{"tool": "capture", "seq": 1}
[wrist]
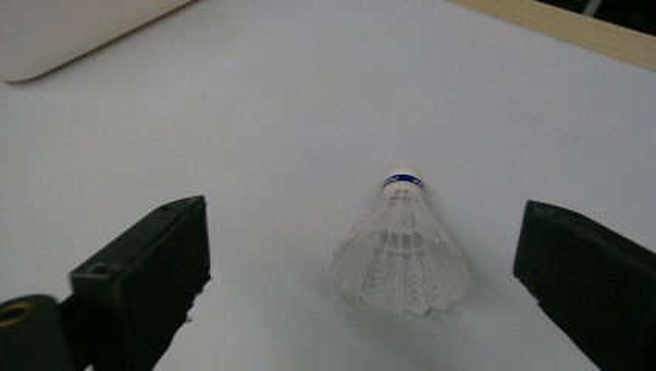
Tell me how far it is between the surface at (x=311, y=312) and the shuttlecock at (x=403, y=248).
Around 6.0 cm.

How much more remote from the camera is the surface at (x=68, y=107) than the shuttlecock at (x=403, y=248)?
Around 9.3 cm.

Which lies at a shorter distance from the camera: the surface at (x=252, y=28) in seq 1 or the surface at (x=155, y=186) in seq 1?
The surface at (x=155, y=186) in seq 1.

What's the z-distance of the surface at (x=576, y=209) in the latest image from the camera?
Around 19.4 cm.

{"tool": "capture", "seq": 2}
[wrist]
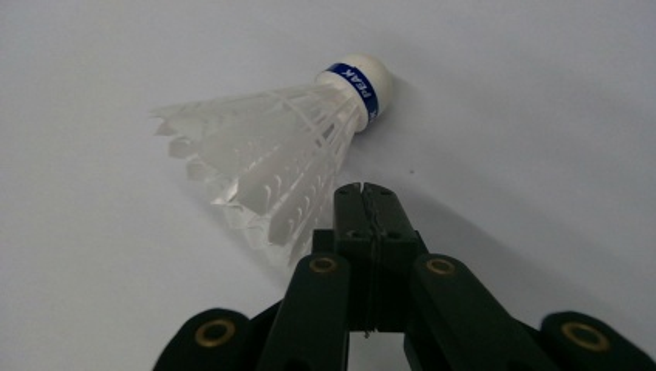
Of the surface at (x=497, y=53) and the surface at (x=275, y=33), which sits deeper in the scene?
The surface at (x=275, y=33).

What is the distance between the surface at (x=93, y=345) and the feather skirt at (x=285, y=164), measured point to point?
Around 11.0 cm.

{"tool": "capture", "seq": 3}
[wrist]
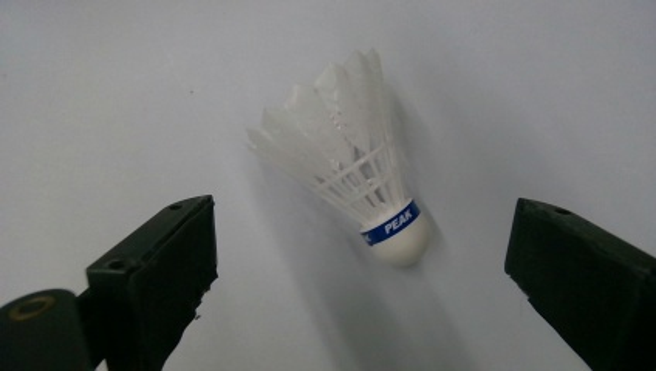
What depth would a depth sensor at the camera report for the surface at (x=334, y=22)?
Around 18.3 cm.

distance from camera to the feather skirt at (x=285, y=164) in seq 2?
Around 11.1 cm.

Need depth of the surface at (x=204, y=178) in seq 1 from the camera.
Around 22.7 cm.

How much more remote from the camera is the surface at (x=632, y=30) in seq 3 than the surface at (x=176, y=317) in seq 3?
Around 10.3 cm.

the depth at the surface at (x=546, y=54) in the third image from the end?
Around 26.9 cm.

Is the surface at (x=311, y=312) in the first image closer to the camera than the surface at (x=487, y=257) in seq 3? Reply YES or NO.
NO.

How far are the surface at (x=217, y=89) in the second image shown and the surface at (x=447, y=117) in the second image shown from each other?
Around 10.1 cm.

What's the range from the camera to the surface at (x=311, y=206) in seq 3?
Around 15.5 cm.

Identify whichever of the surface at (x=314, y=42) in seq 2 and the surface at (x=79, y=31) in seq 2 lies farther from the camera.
The surface at (x=79, y=31) in seq 2.

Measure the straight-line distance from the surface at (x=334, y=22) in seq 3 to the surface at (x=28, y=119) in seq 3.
Around 16.9 cm.

